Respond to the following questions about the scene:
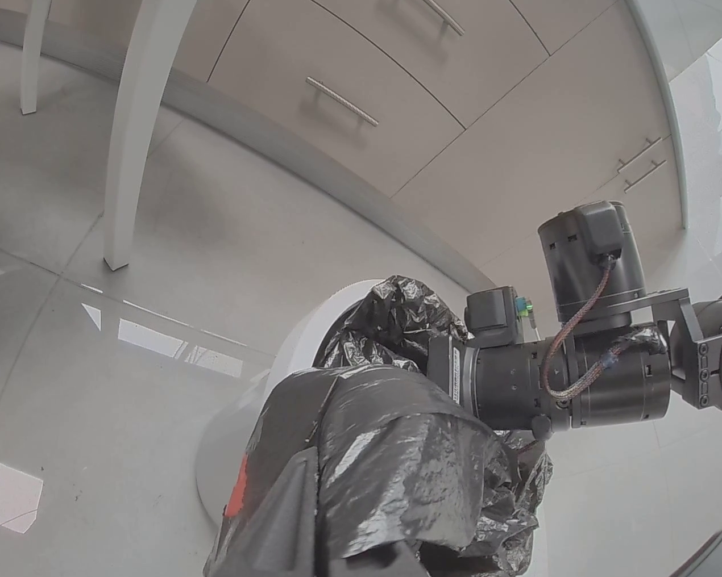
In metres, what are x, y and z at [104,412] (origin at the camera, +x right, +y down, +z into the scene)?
(-0.257, 0.126, 0.214)

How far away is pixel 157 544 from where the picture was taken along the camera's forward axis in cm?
18.1

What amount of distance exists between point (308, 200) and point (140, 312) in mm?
453

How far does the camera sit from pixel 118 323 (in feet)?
0.88

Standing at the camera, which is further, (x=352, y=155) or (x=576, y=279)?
(x=352, y=155)

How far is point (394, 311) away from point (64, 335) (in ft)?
1.11

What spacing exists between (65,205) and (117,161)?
20.8 centimetres

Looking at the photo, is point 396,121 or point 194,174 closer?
point 194,174

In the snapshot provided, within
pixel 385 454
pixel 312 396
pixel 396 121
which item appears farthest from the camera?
pixel 396 121

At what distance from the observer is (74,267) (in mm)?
253

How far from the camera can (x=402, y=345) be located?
202 mm

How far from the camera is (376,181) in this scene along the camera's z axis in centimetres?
64.1

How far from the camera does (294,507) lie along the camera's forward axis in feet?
0.18

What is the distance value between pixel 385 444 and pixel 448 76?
59.8 cm

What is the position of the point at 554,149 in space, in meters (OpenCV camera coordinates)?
(0.432, -0.304, 0.570)

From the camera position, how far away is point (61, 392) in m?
0.19

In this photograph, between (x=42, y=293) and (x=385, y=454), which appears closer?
(x=385, y=454)

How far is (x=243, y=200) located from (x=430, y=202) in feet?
1.38

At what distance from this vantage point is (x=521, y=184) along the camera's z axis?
64.5cm

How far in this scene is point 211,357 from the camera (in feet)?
1.09

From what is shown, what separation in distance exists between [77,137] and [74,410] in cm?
44.2

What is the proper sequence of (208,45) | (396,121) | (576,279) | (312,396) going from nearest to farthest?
(312,396) → (576,279) → (208,45) → (396,121)

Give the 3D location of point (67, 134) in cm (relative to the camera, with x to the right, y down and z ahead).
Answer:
(-46.8, -26.9, 30.7)
